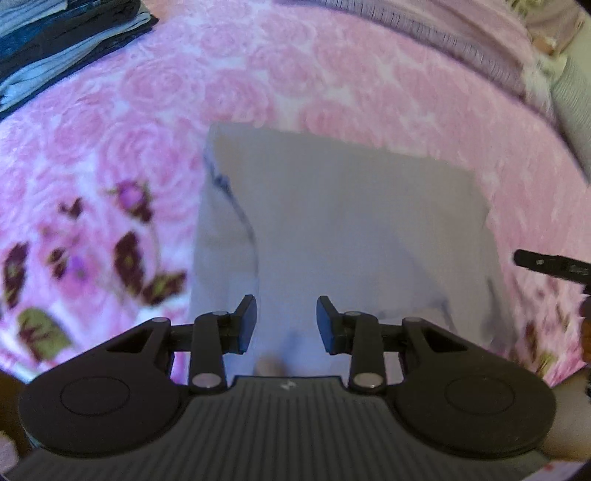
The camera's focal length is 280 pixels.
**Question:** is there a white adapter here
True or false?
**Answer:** False.

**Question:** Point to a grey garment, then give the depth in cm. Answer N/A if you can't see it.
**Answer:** column 355, row 229, 25.7 cm

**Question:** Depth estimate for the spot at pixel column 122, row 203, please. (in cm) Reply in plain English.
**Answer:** From the viewpoint of this photo, the spot at pixel column 122, row 203 is 21.5 cm away.

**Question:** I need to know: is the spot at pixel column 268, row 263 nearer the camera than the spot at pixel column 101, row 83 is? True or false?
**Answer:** True.

